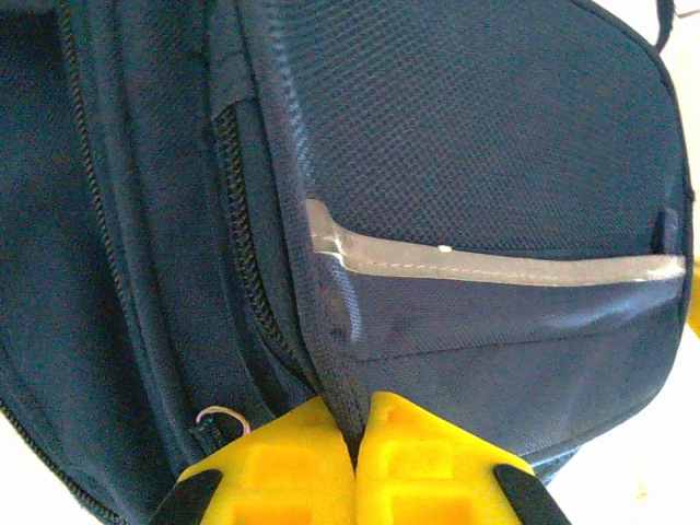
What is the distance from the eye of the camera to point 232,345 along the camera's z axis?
0.099 m

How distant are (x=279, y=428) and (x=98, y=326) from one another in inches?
2.32

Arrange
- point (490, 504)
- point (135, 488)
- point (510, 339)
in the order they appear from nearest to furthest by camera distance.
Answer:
1. point (490, 504)
2. point (135, 488)
3. point (510, 339)

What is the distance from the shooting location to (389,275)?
0.379 ft

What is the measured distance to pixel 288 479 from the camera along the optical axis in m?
0.063

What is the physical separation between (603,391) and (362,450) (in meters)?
0.158

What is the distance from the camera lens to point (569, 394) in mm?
168

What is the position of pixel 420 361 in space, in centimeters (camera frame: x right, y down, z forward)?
(2.0, 2.8, 12.2)

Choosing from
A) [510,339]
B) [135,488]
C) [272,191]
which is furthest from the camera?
[510,339]

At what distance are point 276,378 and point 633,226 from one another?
0.598 ft

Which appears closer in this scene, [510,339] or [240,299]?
[240,299]

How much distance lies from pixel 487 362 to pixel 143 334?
0.103 m

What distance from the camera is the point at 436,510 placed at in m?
0.060

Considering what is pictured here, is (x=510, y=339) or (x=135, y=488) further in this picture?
(x=510, y=339)

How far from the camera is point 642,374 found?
0.202m

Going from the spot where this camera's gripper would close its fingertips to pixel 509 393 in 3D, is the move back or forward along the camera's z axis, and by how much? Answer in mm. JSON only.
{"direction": "forward", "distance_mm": 54}

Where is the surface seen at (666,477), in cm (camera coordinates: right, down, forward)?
(48.2, 32.9, 65.0)

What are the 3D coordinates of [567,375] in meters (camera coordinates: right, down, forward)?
(0.085, 0.045, 0.167)

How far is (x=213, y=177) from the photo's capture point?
9.4 centimetres

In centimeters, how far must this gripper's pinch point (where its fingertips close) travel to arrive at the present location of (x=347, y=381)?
1.7

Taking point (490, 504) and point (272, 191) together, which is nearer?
point (490, 504)

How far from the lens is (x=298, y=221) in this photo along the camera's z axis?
8.3cm

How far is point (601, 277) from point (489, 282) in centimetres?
7.0

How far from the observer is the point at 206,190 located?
9.6cm

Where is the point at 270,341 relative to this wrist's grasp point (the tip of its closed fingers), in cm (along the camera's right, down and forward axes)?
(-1.9, -1.7, 0.0)

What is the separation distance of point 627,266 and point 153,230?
0.627ft

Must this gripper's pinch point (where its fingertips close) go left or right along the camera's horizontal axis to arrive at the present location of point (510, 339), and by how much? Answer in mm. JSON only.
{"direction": "right", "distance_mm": 53}
